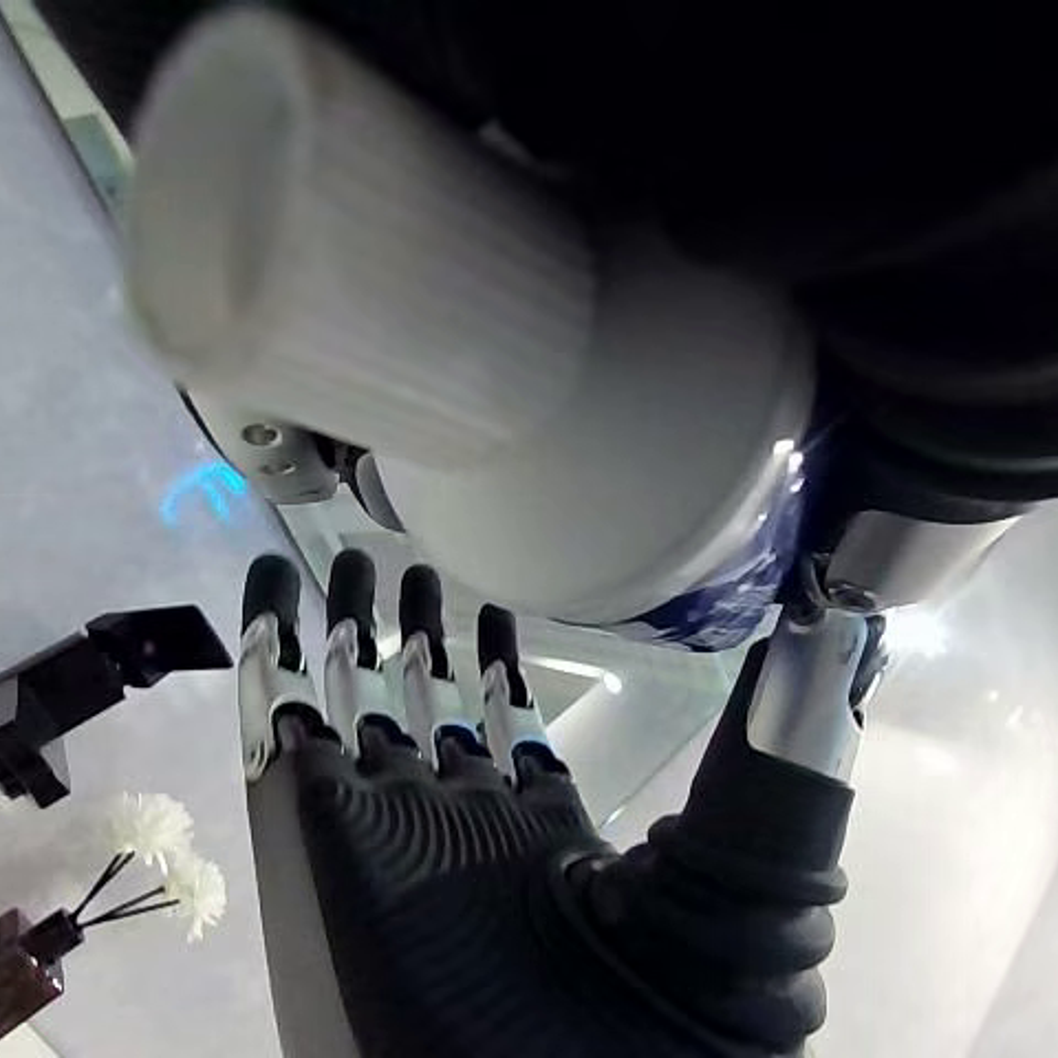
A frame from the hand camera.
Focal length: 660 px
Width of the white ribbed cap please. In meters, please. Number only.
0.027
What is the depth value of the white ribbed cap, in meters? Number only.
0.051
